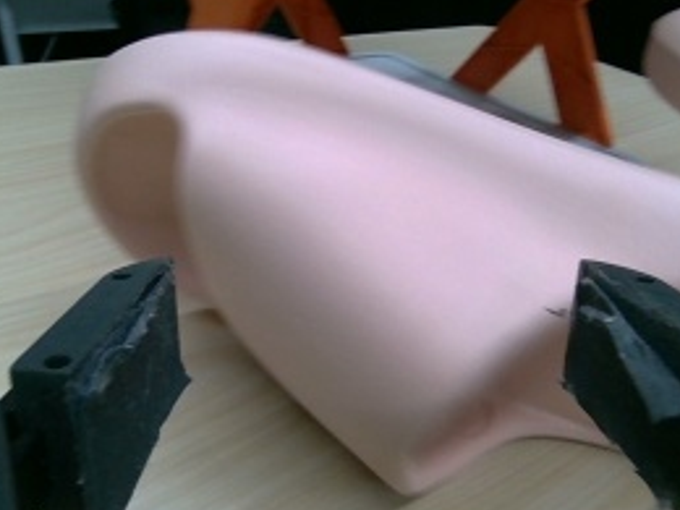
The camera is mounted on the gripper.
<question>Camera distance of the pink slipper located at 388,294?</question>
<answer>0.149 m.</answer>
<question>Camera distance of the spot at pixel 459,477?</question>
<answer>0.173 m.</answer>
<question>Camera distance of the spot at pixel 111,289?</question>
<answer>0.088 m.</answer>
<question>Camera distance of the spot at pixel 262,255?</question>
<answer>0.156 m.</answer>
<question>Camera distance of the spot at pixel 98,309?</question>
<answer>0.081 m.</answer>
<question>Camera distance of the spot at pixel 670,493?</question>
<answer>0.074 m.</answer>
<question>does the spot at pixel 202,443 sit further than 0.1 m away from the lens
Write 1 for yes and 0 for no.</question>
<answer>1</answer>
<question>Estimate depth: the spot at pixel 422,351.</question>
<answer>0.146 m.</answer>
